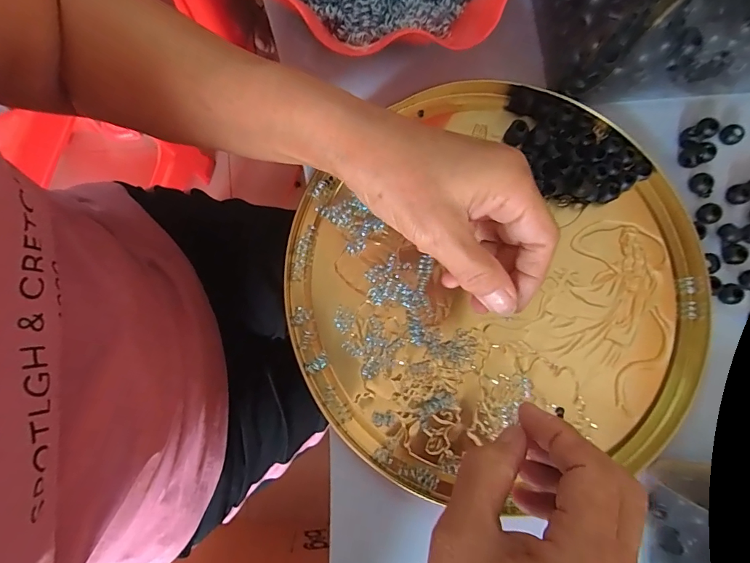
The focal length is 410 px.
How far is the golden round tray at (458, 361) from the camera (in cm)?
30.1
